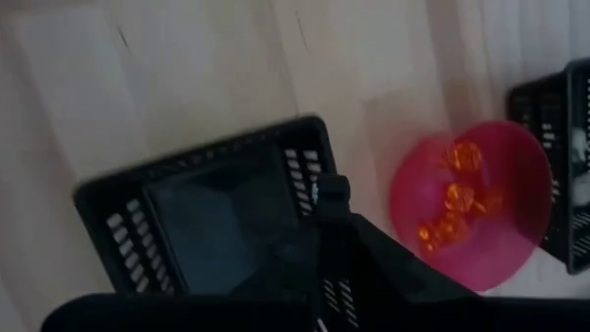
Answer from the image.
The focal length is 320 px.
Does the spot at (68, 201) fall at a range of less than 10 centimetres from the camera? no
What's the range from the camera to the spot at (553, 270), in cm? 30.3 centimetres
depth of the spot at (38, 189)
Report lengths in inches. 6.6 inches
